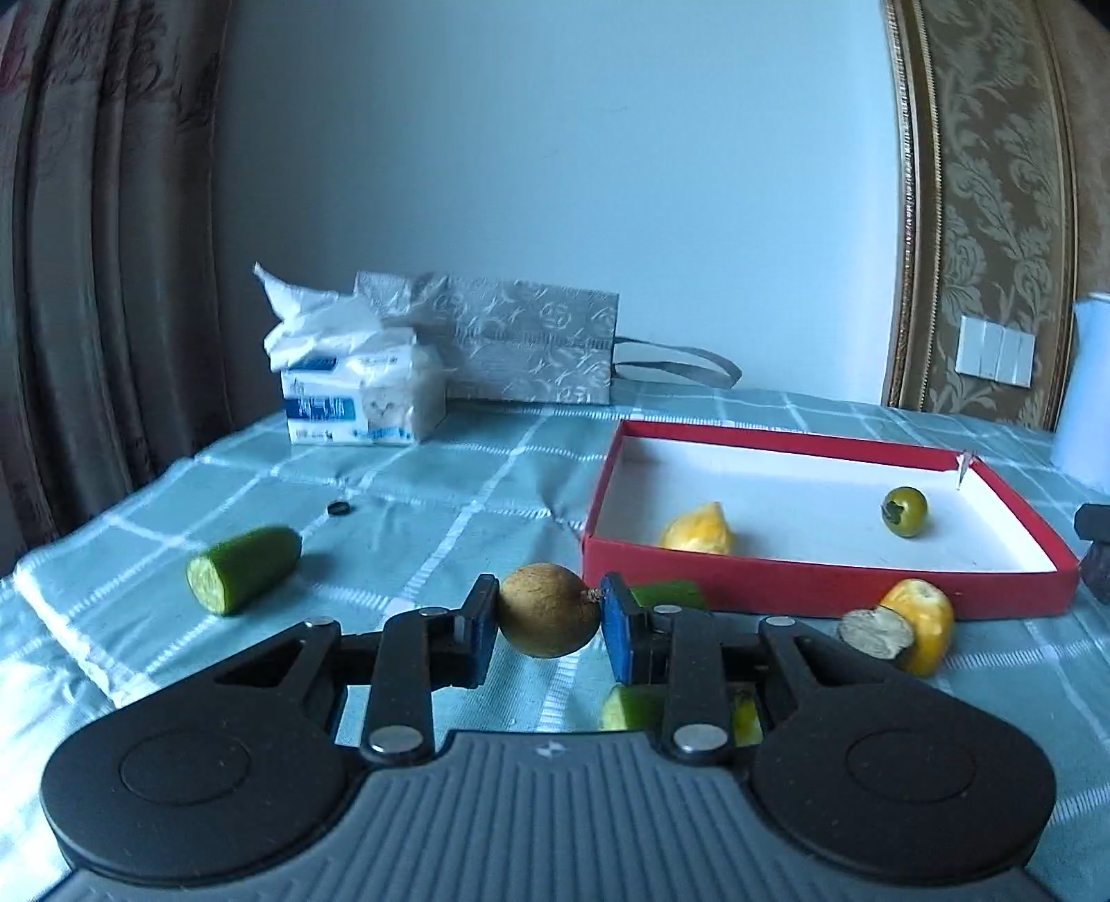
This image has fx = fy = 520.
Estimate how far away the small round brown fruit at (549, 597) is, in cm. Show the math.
True size ≈ 2.6 cm
Edge pixels: (549, 563), (549, 658)
Size in pixels = 658 − 563 = 95 px
Depth = focal length × true size ÷ size in pixels = 520 × 2.6 ÷ 95 = 14.2 cm
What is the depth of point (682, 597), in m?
0.204
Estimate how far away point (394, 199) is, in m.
0.789
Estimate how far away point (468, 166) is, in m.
0.749
